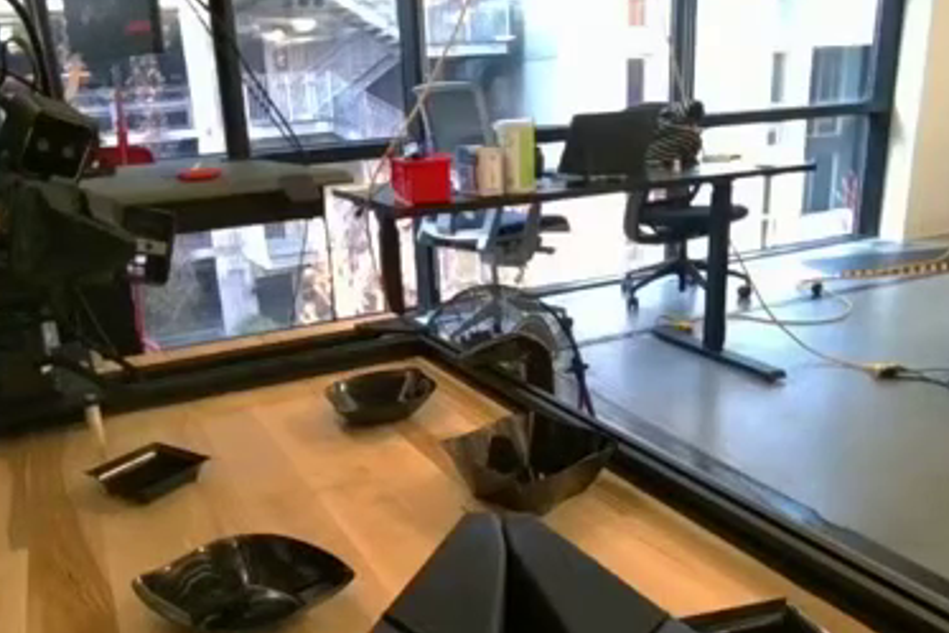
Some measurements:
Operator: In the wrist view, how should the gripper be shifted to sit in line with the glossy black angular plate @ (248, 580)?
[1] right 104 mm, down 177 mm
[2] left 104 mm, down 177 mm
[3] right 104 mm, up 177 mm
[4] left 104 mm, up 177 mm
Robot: 2
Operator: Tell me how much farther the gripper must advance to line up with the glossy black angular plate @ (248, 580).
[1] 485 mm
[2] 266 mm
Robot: 2
